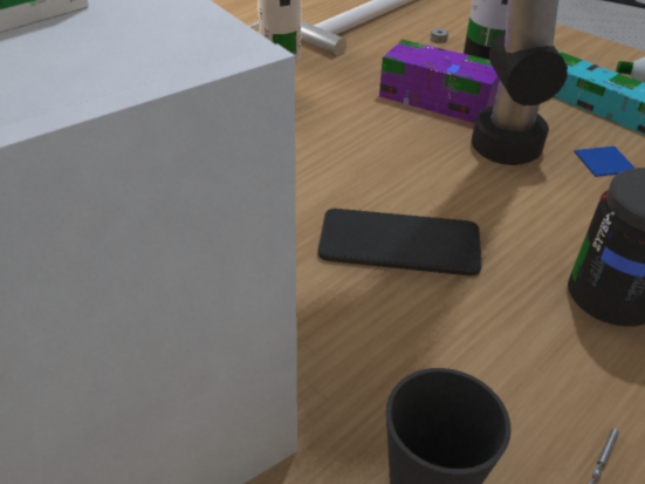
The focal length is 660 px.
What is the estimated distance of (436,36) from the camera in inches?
38.50

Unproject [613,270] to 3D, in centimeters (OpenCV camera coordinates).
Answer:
(23.3, 2.3, 53.9)

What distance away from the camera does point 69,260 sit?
262 mm

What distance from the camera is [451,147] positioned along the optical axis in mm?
780

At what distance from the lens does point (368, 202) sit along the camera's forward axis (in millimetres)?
699

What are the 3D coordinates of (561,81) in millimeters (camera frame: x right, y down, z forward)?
(245, -165, 692)

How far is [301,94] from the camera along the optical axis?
86.7 centimetres

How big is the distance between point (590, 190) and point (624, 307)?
0.665ft

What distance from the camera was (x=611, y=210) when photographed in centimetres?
52.7

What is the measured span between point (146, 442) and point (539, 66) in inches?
20.97

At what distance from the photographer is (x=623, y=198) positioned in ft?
1.70

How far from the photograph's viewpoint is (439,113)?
835mm

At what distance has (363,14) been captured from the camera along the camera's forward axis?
3.325 ft

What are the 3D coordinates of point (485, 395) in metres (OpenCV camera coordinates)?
(0.101, 0.096, 0.414)
